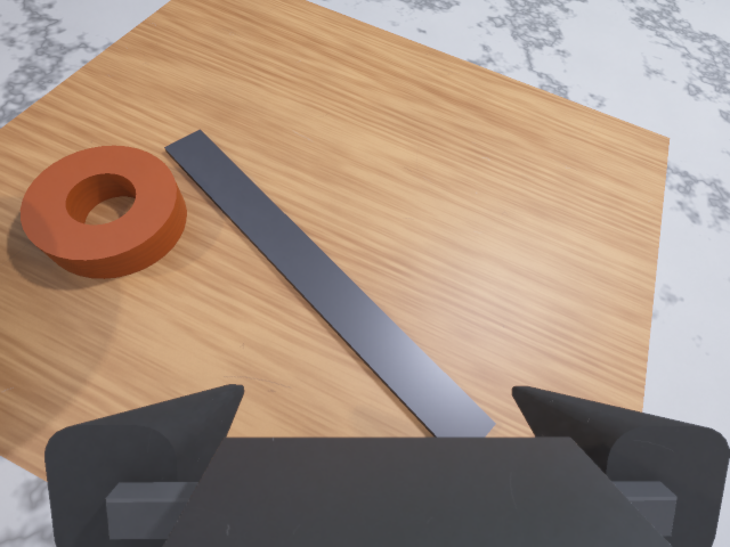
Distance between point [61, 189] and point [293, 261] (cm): 11.9 cm
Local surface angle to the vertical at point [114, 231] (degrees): 90 degrees
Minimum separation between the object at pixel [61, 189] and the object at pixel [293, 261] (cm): 1.0 cm
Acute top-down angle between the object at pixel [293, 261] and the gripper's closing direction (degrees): 46 degrees
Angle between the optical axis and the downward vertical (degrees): 28 degrees
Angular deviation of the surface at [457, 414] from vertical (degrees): 90 degrees
